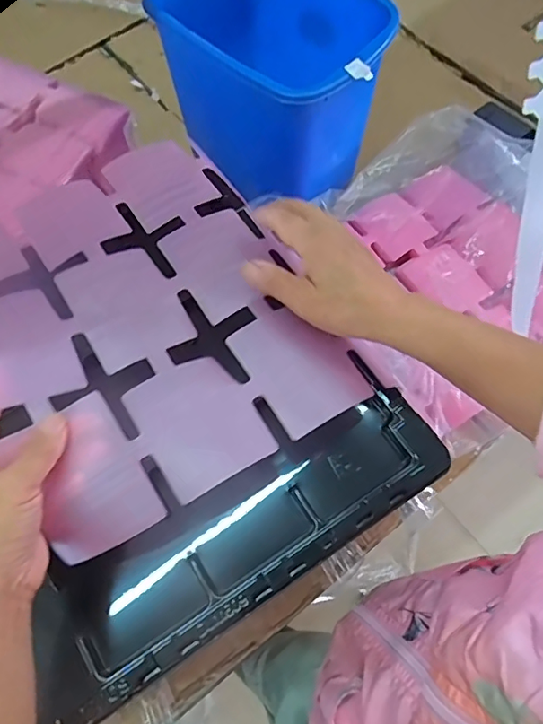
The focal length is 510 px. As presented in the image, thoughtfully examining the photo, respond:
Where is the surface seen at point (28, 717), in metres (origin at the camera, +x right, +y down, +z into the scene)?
(-0.120, 0.176, 0.242)

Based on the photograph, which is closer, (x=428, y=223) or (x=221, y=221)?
(x=221, y=221)

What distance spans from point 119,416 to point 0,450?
70 millimetres

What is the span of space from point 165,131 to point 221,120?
204 mm

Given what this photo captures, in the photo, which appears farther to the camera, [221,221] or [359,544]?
[359,544]

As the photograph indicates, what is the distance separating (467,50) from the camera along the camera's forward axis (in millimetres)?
1236

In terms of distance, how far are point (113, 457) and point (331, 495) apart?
15.2 centimetres

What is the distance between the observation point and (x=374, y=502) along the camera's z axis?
1.106 ft

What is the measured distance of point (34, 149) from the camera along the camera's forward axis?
603 mm

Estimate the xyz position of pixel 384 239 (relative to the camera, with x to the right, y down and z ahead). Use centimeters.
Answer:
(14.2, -15.3, 64.7)

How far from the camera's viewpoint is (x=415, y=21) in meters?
1.276

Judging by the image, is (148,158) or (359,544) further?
(359,544)

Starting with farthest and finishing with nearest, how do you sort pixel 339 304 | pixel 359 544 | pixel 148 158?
pixel 359 544, pixel 148 158, pixel 339 304

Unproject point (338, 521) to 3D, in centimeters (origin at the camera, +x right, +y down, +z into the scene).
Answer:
(4.4, 10.6, 33.1)

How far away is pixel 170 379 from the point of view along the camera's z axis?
34.6 centimetres

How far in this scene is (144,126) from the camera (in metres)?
0.800

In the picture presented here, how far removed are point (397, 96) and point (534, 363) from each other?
73.5cm

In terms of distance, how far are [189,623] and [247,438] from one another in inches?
4.74

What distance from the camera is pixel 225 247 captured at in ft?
1.306

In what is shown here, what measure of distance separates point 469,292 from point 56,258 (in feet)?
1.474

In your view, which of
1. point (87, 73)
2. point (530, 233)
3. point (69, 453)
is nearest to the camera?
point (69, 453)

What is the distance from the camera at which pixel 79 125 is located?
0.621 meters

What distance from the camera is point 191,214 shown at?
0.412 metres
